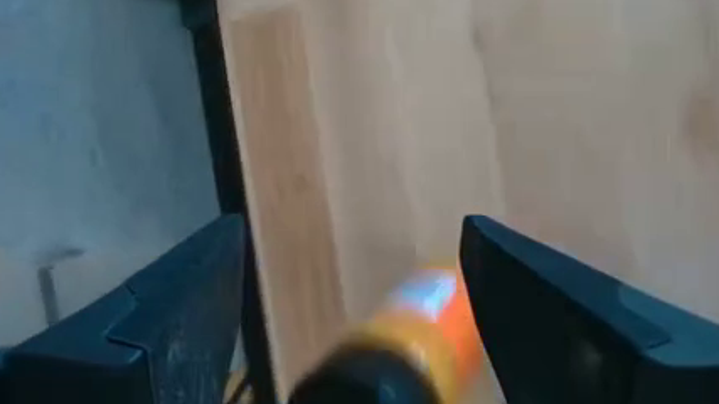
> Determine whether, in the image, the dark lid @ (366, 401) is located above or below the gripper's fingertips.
below
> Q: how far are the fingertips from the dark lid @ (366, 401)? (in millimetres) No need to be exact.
76 millimetres
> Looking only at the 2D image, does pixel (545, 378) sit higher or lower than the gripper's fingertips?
lower
